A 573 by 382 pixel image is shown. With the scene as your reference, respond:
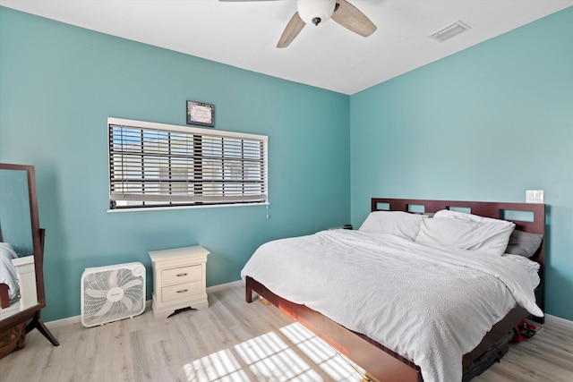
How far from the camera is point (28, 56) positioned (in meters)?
2.28

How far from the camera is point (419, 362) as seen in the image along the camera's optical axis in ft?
4.12

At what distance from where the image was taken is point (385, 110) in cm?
383

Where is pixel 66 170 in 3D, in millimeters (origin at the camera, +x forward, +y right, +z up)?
(2426, -1999, 187)

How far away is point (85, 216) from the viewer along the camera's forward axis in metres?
2.51

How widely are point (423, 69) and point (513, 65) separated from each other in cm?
95

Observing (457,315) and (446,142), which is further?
(446,142)

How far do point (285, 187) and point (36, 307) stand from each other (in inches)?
106

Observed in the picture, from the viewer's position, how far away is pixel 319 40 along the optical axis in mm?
2723

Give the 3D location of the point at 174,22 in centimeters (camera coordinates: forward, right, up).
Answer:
(242, -102, 153)

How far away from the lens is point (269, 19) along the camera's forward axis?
236 centimetres

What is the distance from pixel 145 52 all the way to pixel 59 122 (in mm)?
1069

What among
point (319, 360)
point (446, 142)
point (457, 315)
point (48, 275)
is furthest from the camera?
point (446, 142)

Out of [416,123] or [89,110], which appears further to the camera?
[416,123]

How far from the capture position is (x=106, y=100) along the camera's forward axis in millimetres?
2584

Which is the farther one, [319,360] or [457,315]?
[319,360]

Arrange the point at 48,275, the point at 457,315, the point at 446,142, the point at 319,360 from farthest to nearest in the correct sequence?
the point at 446,142
the point at 48,275
the point at 319,360
the point at 457,315

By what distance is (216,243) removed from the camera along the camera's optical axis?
10.5ft

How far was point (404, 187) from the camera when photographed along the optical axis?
11.9ft

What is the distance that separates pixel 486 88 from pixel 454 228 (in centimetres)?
152

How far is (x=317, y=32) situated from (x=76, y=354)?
11.0ft

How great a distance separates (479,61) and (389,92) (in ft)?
3.67

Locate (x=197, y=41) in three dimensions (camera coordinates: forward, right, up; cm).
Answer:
(273, -91, 153)
